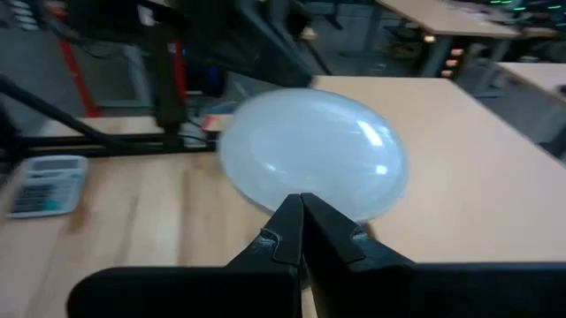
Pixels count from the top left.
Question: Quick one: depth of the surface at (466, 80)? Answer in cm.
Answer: 300.8 cm

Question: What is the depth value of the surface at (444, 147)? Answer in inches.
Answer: 35.9 in

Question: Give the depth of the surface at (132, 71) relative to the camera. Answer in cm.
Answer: 221.6 cm

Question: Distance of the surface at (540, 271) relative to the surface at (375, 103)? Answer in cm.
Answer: 112.7 cm

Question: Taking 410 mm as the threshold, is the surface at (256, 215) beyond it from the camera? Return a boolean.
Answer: true

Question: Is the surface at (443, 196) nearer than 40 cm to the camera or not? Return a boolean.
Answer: false

